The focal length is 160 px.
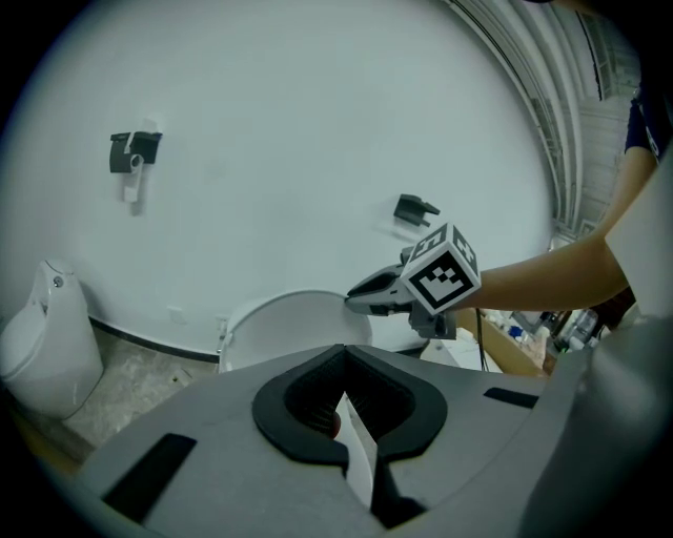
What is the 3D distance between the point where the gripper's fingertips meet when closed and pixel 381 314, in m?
0.127

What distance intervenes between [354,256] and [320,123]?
523 millimetres

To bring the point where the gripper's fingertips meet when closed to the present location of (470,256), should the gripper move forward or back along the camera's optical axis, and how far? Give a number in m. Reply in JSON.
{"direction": "forward", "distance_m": 0.038}

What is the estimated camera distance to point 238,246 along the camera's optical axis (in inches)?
20.59

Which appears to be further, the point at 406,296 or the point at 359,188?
the point at 359,188

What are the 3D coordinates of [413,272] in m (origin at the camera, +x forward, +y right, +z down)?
(0.157, 0.076, 0.005)

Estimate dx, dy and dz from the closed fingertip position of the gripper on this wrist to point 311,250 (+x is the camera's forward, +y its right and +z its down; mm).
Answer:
(503, -121, -122)

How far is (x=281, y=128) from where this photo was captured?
1.306 ft

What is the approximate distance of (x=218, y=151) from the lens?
368mm

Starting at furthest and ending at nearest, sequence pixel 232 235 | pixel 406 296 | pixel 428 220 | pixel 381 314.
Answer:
pixel 428 220 > pixel 232 235 > pixel 381 314 > pixel 406 296

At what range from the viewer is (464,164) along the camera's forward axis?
62.4 cm

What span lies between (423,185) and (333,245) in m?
0.485

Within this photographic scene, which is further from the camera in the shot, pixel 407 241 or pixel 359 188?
pixel 407 241

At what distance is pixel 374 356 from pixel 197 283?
748 mm

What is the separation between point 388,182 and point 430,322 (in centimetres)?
57.2

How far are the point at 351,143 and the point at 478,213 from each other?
0.904 metres

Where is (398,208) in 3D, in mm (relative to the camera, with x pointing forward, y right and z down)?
(628, 241, -252)

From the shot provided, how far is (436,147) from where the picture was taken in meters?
0.555

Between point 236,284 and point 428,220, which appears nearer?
point 236,284

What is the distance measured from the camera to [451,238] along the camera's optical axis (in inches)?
5.47

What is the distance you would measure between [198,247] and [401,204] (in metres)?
0.819

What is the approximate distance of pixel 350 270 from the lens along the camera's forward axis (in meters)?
0.703

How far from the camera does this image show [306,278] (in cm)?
65.9

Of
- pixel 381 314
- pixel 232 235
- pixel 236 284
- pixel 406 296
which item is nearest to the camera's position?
pixel 406 296

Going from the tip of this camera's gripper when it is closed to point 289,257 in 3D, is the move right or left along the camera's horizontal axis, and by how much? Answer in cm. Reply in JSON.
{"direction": "left", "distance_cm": 20.6}

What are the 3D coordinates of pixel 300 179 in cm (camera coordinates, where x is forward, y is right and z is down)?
(49.1, -13.8, -30.3)

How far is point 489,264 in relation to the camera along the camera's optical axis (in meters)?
1.083
